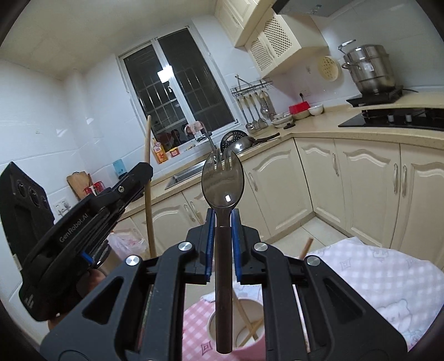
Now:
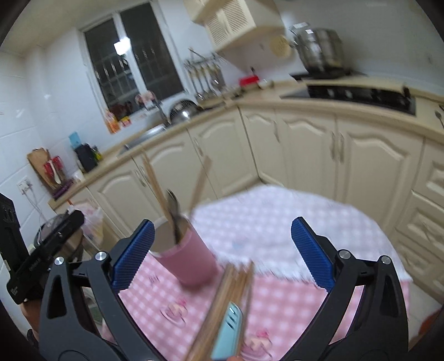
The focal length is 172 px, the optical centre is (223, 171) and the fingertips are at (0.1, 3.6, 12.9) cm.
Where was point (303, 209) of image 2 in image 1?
[383, 270]
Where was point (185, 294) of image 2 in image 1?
out of view
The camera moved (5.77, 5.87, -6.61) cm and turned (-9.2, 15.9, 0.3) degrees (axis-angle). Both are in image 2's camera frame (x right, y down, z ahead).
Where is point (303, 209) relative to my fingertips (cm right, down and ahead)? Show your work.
In image 1: (383, 270)
Lens distortion: too large to triangulate
Estimated depth: about 31.4 cm
Right of the camera: about 16.2 cm
Down from the camera: about 7.8 cm
Offset = (right, down, depth) - fingertips = (16.2, 7.8, 31.4) - (0.1, 3.6, 12.9) = (16.1, 4.2, 18.5) cm
Between the fingers? no
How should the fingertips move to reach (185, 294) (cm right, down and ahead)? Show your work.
In image 1: out of view, so can't triangulate
Estimated depth: about 23.6 cm
Right of the camera: about -6.7 cm
Down from the camera: about 21.5 cm
Offset = (right, down, depth) - fingertips = (-6.7, 21.5, 23.6) - (0.1, 3.6, 12.9) = (-6.8, 17.9, 10.7) cm
Between the fingers? no
